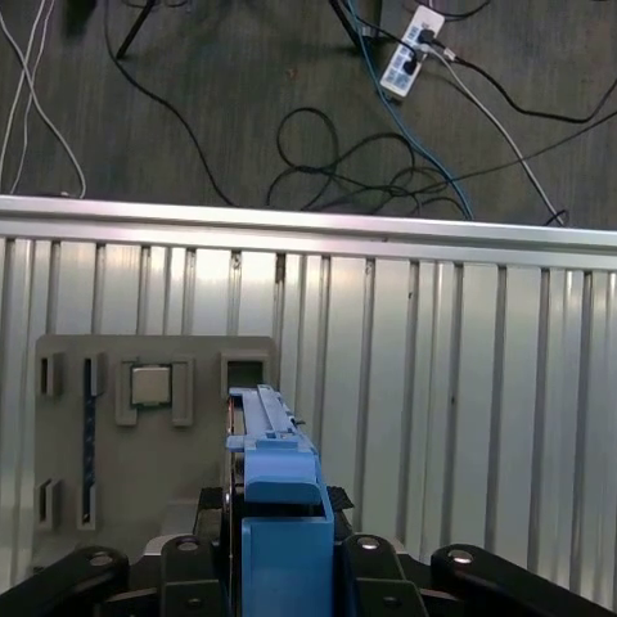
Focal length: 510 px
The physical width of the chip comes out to 0.03 m.
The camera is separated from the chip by 0.43 m.
